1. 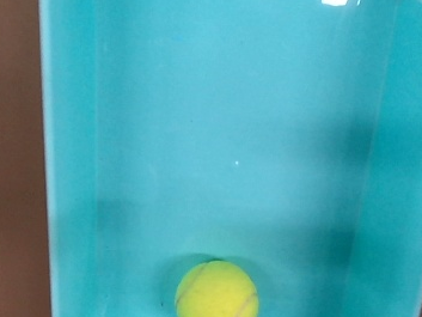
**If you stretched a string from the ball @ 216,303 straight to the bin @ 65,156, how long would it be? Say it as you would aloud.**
Six inches

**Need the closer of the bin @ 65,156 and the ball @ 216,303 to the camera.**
The bin

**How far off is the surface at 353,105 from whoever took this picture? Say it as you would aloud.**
Fourteen inches

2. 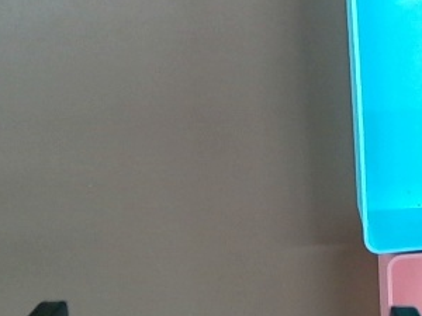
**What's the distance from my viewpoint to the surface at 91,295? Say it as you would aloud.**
Twenty-six inches

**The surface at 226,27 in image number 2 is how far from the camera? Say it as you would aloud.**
Twenty-three inches

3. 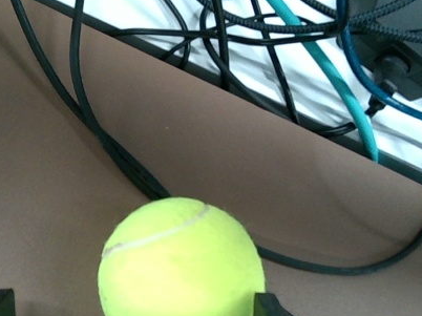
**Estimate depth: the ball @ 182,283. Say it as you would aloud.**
Six inches

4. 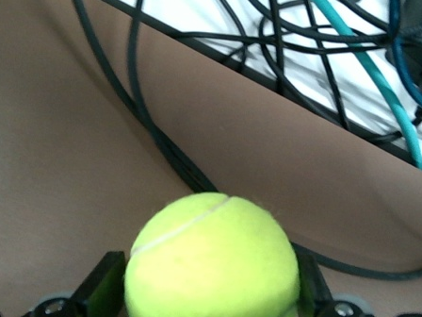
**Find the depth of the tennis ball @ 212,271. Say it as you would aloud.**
Five inches

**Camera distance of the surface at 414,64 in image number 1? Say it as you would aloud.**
Twelve inches

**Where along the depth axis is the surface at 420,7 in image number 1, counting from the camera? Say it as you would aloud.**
Twelve inches

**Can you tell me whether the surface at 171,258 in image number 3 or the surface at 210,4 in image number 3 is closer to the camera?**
The surface at 171,258 in image number 3

